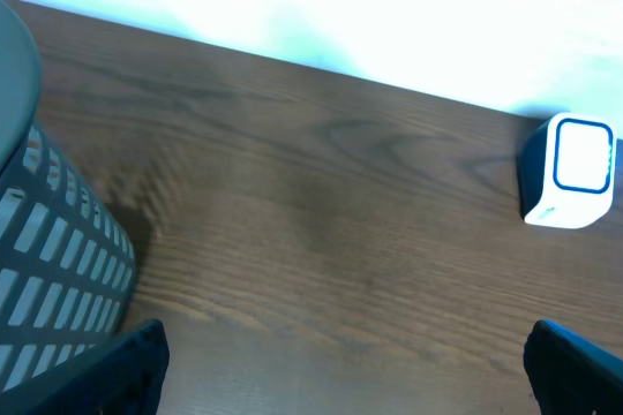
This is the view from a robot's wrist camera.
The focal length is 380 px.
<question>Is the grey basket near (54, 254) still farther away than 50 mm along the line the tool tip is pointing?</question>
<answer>yep</answer>
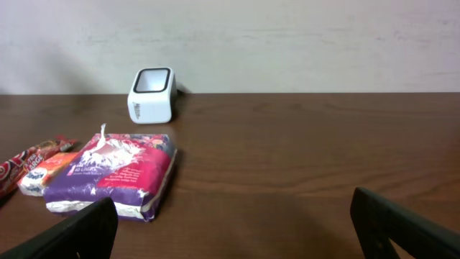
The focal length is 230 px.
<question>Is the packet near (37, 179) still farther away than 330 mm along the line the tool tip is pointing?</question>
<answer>nope</answer>
